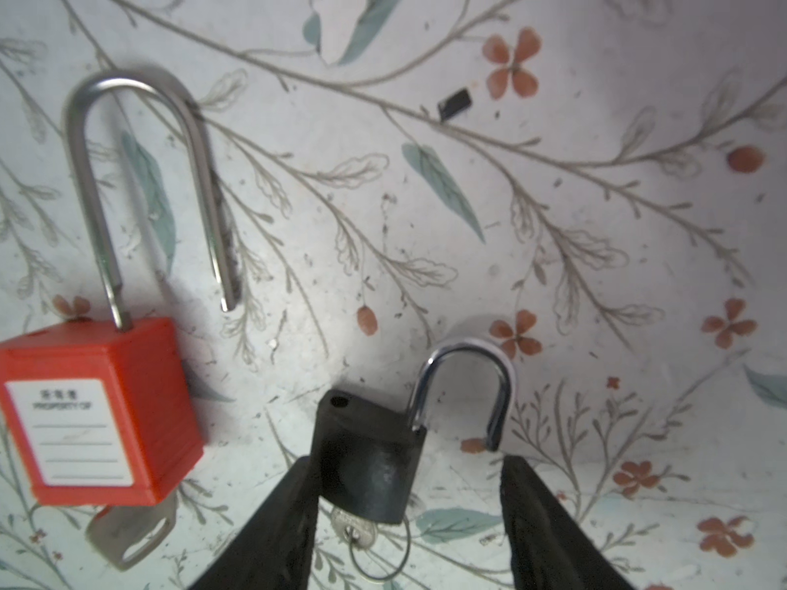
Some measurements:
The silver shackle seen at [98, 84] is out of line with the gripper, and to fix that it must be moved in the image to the right.
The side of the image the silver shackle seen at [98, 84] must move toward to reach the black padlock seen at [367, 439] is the right.
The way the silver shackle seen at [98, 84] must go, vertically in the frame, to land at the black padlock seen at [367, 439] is down.
